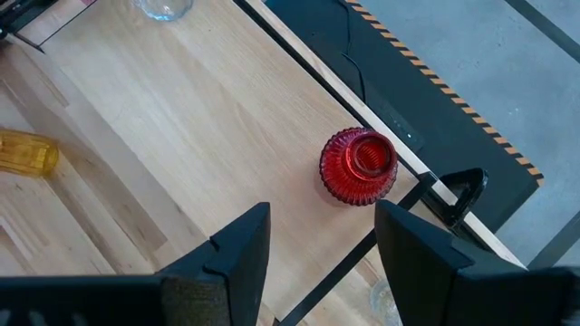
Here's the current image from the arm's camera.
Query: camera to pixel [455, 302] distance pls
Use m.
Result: roughly 0.060 m
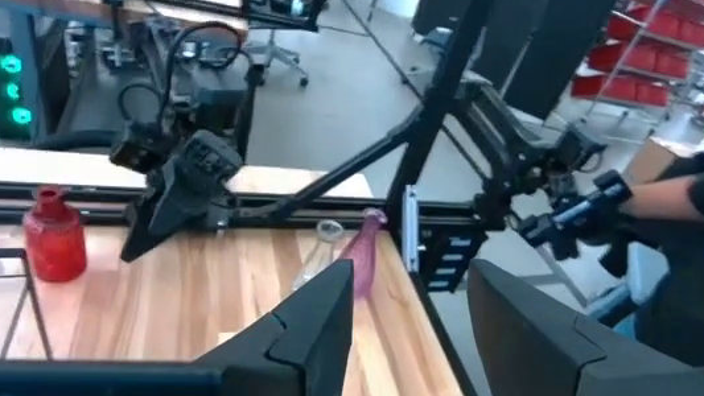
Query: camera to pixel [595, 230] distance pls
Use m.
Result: roughly 0.733 m
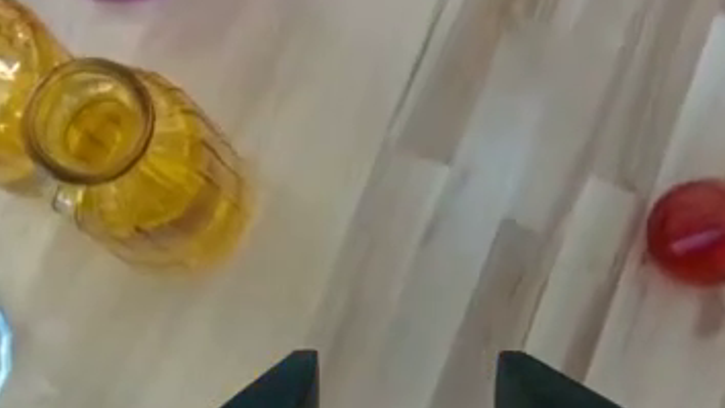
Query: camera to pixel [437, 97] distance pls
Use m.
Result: roughly 0.459 m
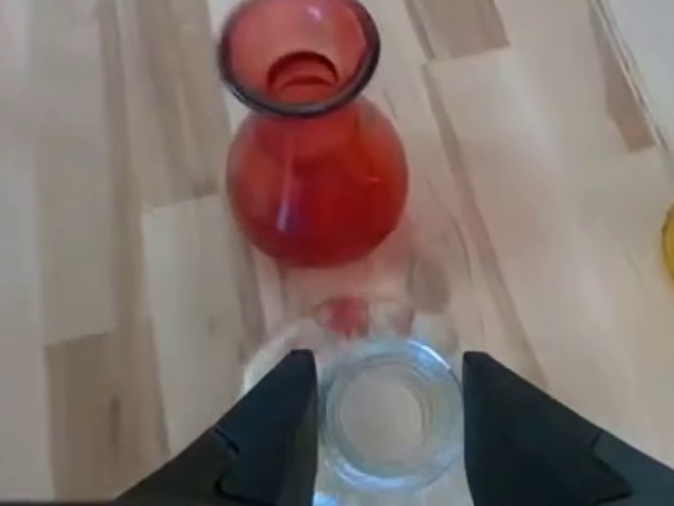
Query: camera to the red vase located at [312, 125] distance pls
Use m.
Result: roughly 0.174 m
